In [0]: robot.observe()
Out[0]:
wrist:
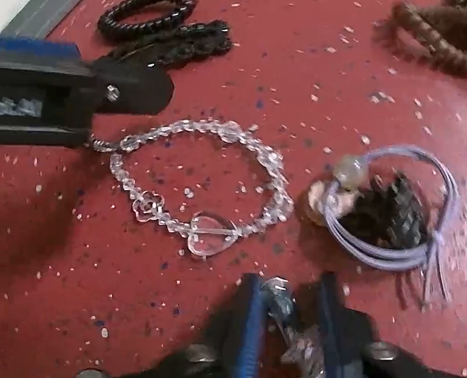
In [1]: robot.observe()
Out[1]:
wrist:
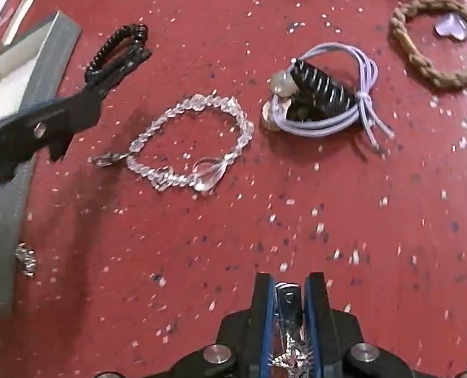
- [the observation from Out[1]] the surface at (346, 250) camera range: 143 millimeters
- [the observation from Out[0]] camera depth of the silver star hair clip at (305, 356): 111 millimeters
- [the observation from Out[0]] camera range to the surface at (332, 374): 72 millimeters
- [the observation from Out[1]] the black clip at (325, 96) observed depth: 147 millimeters
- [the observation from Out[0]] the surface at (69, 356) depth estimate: 133 millimeters
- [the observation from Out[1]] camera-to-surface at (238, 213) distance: 173 millimeters
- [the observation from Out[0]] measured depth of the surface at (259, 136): 155 millimeters
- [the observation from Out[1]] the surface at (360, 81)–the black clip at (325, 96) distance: 20 millimeters
